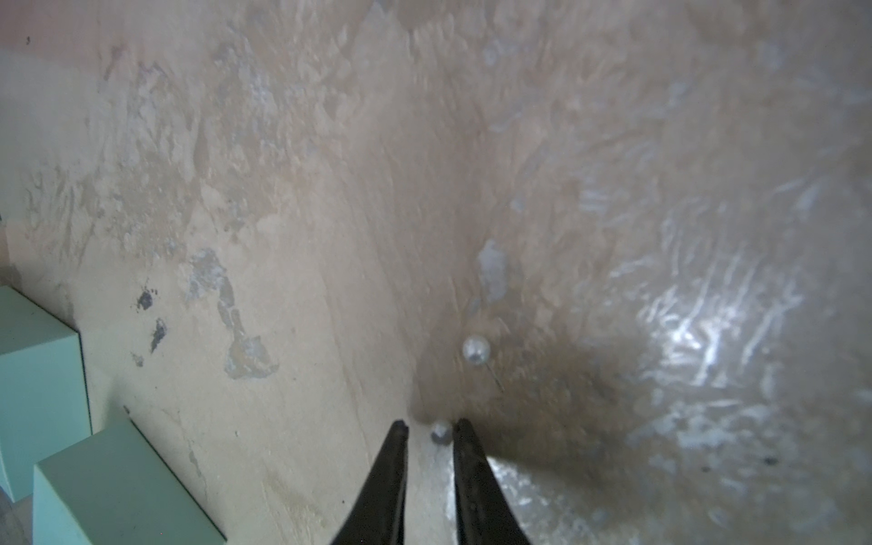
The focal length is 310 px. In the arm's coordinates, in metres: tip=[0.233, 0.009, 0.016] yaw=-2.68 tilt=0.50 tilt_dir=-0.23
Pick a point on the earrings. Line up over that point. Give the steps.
Earrings: pixel (476, 350)
Going straight down, the gripper lands at: (439, 431)
Offset right in the image: about 0.012 m
Offset up in the image: about 0.030 m
Image right, in the arm's axes = (cos(yaw), sin(yaw)) = (cos(-2.68), sin(-2.68)) = (-0.895, -0.445)
Image up, in the arm's axes = (-sin(yaw), cos(yaw)) = (0.445, -0.895)
Move = offset right * image right + offset up * image up = 0.012 * (-0.895, -0.445) + 0.030 * (0.445, -0.895) = (0.003, -0.032) m
Target = tip + move = (0.233, 0.009) + (0.003, -0.032) = (0.236, -0.023) m
Distance to move = sqrt(0.003^2 + (-0.032)^2) = 0.032 m
Lined up before moving (within 0.02 m)? 0.032 >= 0.02, so no
